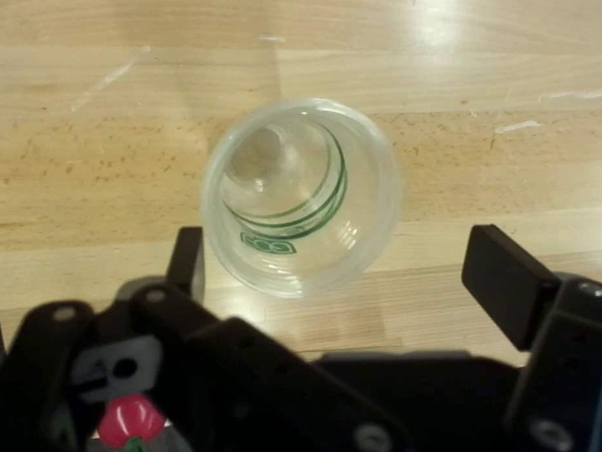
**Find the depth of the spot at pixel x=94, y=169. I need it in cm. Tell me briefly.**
Approximately 28.3 cm.

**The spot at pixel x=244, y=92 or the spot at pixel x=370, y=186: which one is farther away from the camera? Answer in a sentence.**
The spot at pixel x=370, y=186 is deeper.

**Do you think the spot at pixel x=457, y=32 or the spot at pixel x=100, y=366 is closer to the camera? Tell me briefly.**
the spot at pixel x=100, y=366

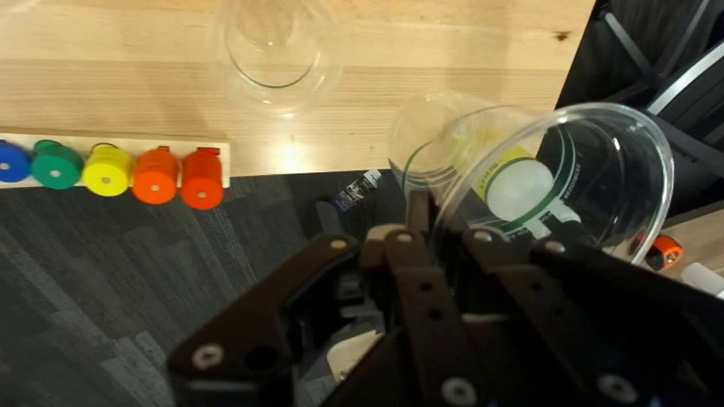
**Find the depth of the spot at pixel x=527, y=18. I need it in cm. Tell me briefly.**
Approximately 44.1 cm.

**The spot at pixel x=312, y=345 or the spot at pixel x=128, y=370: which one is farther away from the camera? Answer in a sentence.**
The spot at pixel x=128, y=370 is deeper.

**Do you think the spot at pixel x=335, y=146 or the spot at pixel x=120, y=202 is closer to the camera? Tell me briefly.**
the spot at pixel x=335, y=146

